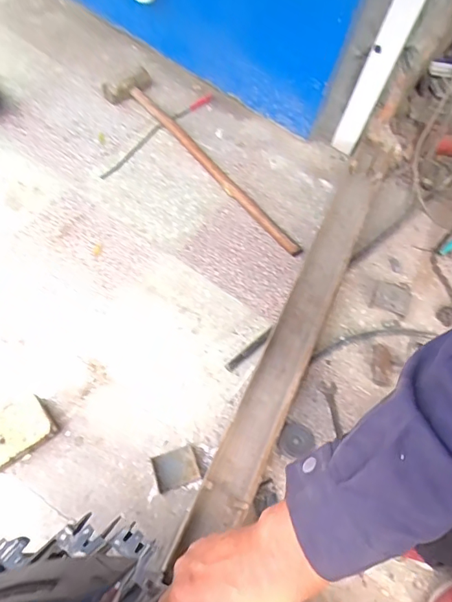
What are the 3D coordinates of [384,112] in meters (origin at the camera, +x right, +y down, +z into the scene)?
(0.541, -0.642, 1.606)

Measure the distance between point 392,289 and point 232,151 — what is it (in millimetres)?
730

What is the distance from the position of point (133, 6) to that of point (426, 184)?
129.1cm

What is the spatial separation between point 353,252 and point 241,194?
0.415m

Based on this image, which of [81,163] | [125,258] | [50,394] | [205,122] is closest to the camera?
[50,394]

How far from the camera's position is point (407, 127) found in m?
1.647

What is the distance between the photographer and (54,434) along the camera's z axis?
113.4cm

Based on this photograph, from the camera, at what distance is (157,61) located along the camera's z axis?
73.41 inches

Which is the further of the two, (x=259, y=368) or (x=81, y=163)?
(x=81, y=163)

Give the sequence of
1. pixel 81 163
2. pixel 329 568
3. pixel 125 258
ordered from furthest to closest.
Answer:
pixel 81 163 → pixel 125 258 → pixel 329 568

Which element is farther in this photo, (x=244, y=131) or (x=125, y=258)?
(x=244, y=131)

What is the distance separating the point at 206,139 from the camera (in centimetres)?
167.0

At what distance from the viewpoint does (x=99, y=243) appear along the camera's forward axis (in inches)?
55.57

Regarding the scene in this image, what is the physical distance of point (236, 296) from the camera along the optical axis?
1370mm

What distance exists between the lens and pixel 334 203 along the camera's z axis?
5.148ft

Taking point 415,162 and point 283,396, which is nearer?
point 283,396

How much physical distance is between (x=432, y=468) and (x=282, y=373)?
946 millimetres

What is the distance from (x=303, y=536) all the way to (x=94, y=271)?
3.705 feet

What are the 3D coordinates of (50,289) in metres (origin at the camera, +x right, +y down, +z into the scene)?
(-0.498, -0.034, 1.331)

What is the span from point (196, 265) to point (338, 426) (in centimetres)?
60.4

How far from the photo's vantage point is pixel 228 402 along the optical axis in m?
1.213

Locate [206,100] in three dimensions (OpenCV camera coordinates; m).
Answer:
(-0.072, -0.754, 1.768)

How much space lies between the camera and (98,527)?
106.1 centimetres
